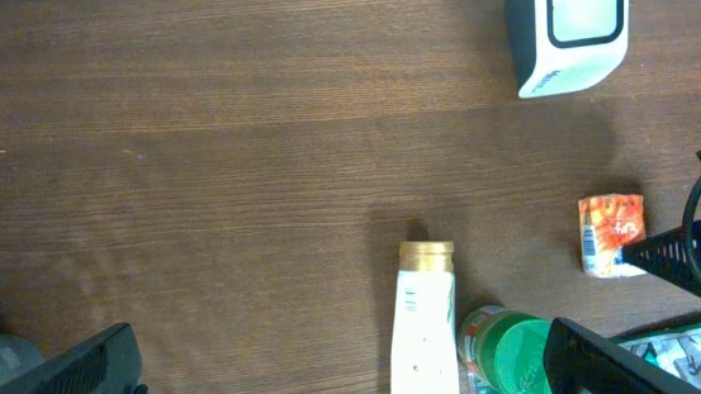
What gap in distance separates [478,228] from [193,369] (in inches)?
11.73

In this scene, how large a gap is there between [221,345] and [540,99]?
0.400 metres

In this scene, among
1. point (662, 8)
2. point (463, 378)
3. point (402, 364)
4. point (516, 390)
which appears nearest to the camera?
point (516, 390)

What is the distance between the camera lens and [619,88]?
0.441 metres

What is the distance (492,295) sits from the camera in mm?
399

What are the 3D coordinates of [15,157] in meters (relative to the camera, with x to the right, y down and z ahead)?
(-0.314, -0.037, 0.379)

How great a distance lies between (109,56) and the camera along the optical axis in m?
0.399

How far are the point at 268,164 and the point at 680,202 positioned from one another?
1.397ft

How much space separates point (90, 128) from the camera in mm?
388

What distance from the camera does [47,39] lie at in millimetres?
396

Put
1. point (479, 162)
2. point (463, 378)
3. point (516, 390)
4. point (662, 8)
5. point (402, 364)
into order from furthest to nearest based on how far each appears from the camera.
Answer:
point (662, 8), point (479, 162), point (463, 378), point (402, 364), point (516, 390)

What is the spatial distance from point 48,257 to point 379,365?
320 millimetres

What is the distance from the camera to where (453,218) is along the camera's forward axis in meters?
0.406

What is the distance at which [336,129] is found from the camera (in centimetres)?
40.8

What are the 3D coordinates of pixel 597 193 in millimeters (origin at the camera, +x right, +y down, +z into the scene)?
(253, -4, 422)

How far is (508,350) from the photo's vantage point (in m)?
0.309

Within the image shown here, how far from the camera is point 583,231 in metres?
0.408

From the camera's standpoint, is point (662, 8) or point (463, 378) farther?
point (662, 8)

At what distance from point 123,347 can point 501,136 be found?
402 millimetres

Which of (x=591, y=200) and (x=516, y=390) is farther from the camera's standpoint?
(x=591, y=200)

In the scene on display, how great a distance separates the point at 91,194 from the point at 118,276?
0.268ft

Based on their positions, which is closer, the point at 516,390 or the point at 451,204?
the point at 516,390

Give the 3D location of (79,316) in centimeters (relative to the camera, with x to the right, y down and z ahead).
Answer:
(-24.5, 10.8, 36.5)
